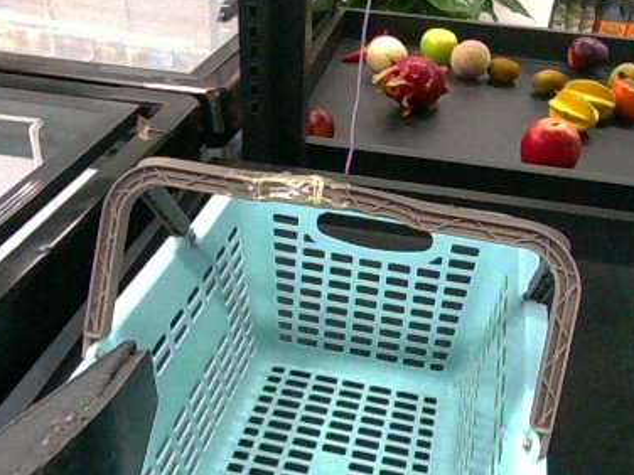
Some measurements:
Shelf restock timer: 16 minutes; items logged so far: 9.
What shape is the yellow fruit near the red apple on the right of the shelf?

Ridged, like a star fruit

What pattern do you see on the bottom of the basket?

Rows of small slots

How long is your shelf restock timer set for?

16 minutes

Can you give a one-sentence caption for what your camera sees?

An empty shopping basket sits in front of a dark shelf displaying assorted fruit.

How far is the surface at (575, 172) from where the picture was taken? Answer in m. Format: JSON

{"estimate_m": 0.955}

